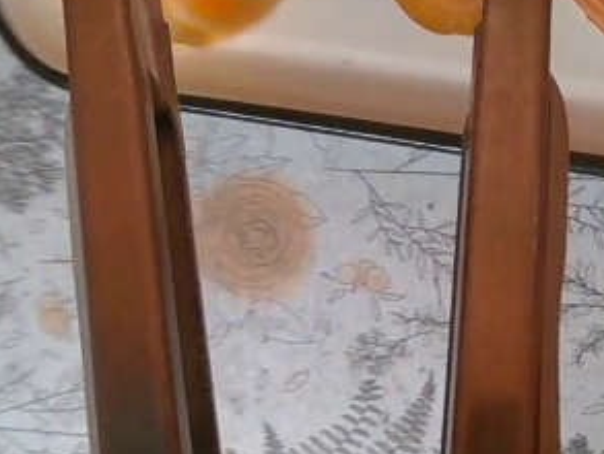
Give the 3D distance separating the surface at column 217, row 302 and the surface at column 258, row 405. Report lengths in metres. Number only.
0.043
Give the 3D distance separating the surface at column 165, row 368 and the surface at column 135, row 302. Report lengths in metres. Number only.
0.007
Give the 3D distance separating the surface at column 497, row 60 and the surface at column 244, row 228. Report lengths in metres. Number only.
0.218
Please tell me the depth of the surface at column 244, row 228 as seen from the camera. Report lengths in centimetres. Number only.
29.5
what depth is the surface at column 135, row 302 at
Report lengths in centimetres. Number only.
7.8
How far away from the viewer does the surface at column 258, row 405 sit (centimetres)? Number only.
30.6
